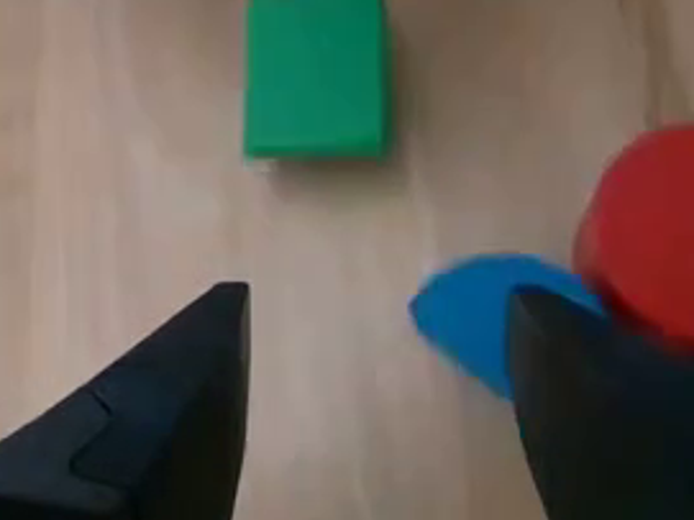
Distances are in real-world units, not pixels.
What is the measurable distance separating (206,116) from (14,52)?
0.056m

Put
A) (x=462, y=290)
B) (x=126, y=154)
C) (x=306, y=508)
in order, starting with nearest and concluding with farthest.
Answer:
1. (x=462, y=290)
2. (x=306, y=508)
3. (x=126, y=154)

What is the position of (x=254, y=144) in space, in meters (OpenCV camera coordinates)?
(-0.019, -0.023, 0.165)

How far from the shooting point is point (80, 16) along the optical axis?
0.203 meters

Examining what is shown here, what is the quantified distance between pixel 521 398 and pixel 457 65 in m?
0.102

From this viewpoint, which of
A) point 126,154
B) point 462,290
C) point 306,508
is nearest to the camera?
point 462,290

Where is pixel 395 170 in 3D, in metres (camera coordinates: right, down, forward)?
(0.010, -0.020, 0.182)

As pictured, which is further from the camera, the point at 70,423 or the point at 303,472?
the point at 303,472

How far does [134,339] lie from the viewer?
18.1cm

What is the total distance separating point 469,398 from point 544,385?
75 mm

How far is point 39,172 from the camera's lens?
194mm

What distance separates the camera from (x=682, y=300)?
0.455 ft

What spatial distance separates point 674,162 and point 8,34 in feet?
0.528

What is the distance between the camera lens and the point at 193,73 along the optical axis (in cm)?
19.5

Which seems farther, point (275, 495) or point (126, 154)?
point (126, 154)

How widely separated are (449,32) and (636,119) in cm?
4.5

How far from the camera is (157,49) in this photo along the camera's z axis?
0.198 metres

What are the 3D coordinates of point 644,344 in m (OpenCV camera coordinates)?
(0.030, 0.008, 0.088)

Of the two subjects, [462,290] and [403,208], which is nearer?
[462,290]

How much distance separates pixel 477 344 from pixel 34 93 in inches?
5.01

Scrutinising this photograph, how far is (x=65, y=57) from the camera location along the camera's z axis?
20.1cm

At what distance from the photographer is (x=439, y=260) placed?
0.176 meters

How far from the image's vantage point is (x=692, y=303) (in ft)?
0.454
